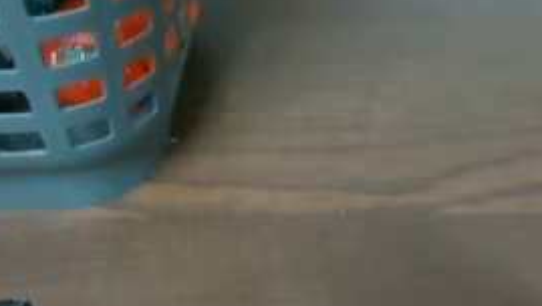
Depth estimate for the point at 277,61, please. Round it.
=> 43 cm
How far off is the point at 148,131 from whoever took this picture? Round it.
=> 33 cm
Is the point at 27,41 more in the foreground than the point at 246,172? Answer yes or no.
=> yes
